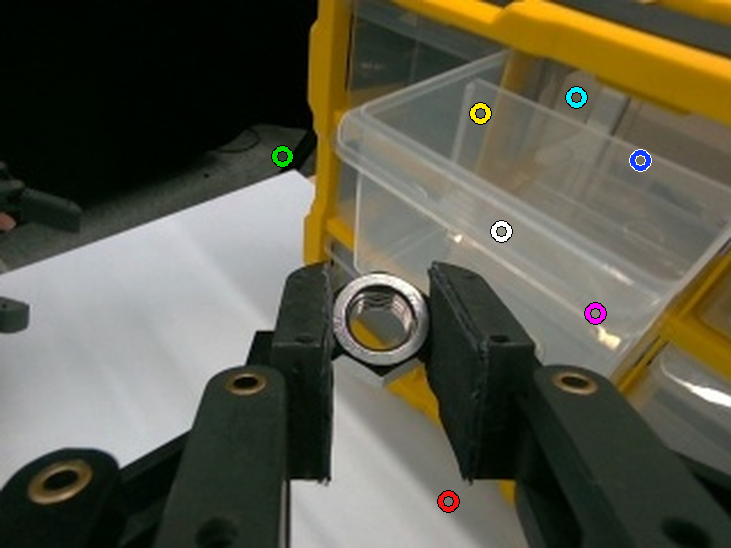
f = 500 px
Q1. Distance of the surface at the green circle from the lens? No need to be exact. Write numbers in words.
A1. Seventy-one inches.

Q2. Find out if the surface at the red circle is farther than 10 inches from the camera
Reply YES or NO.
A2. YES.

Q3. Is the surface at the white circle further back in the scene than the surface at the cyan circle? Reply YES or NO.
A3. NO.

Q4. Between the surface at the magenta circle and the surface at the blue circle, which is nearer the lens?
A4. The surface at the magenta circle.

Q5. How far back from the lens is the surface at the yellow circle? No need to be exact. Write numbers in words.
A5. Nine inches.

